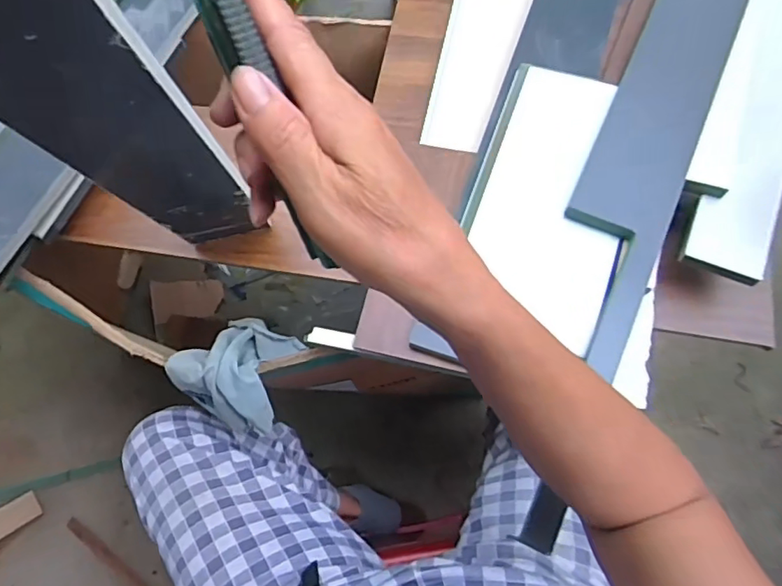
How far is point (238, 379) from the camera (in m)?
0.573
